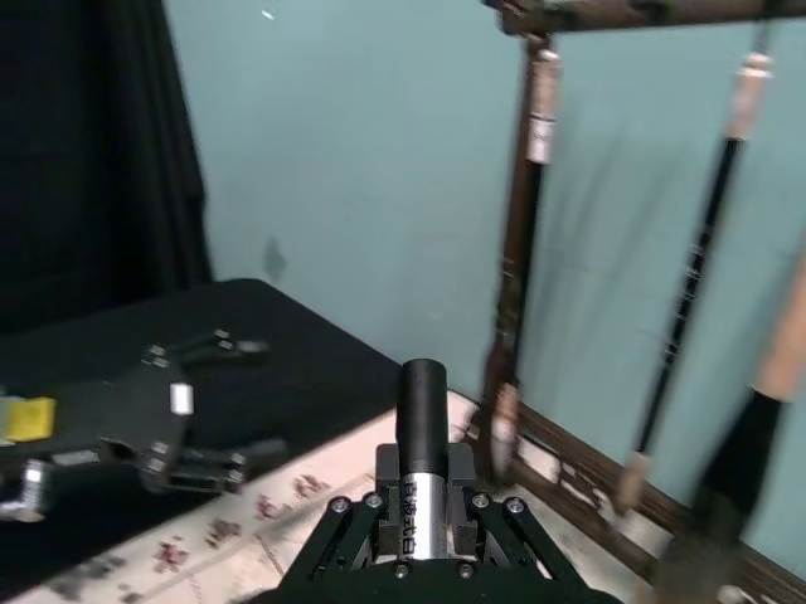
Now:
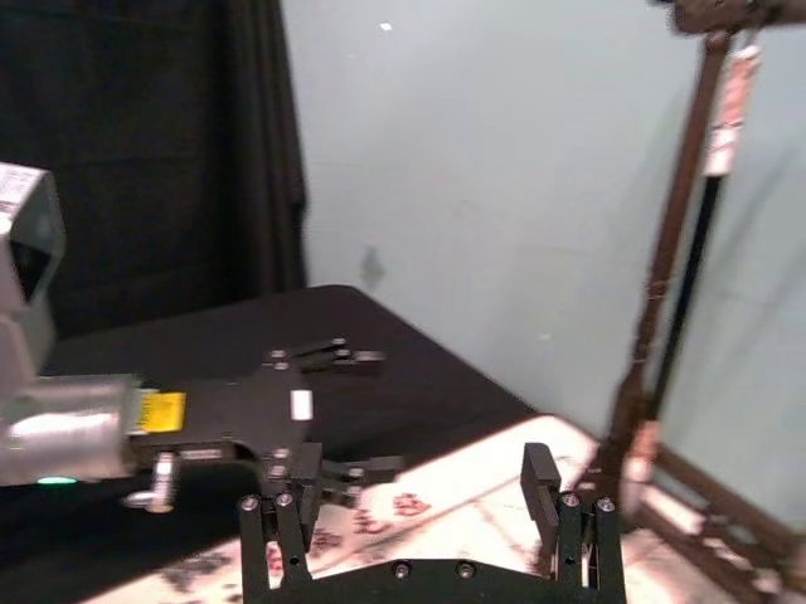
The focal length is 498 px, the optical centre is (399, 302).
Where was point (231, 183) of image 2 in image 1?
[119, 177]
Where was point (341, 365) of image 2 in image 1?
[226, 357]
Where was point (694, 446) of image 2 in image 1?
[564, 404]
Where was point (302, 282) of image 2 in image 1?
[208, 277]
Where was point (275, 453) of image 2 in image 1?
[154, 448]
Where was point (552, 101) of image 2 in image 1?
[424, 92]
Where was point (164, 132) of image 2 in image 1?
[36, 125]
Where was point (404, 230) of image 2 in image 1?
[301, 220]
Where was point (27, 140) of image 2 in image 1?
out of view
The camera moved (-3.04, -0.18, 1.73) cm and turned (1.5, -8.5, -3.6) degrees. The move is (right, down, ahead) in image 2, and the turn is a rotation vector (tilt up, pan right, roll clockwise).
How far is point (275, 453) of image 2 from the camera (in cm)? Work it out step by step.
Same point in image 1: (154, 448)
Lens distortion: small
With the camera's turn undone = (154, 448) rotated by (-1.5, 8.5, 3.6) degrees = (230, 440)
Parallax in x = 230 − 275 = -45 px
Pixels from centre = 230 − 399 = -169 px
Depth = (focal length × move right − pixels from centre × move ahead) / parallax = (498 × (-3.04) − (-169) × 1.73) / (-45) = (-1513.92 − (-292.37)) / (-45) = -1221.55 / (-45) = 27.1 cm
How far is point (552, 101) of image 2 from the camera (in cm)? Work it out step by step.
Same point in image 1: (424, 92)
Lens distortion: small
With the camera's turn undone = (424, 92) rotated by (-1.5, 8.5, 3.6) degrees = (511, 107)
Parallax in x = 511 − 552 = -41 px
Pixels from centre = 511 − 399 = 112 px
Depth = (focal length × move right − pixels from centre × move ahead) / parallax = (498 × (-3.04) − 112 × 1.73) / (-41) = (-1513.92 − 193.76) / (-41) = -1707.68 / (-41) = 41.7 cm
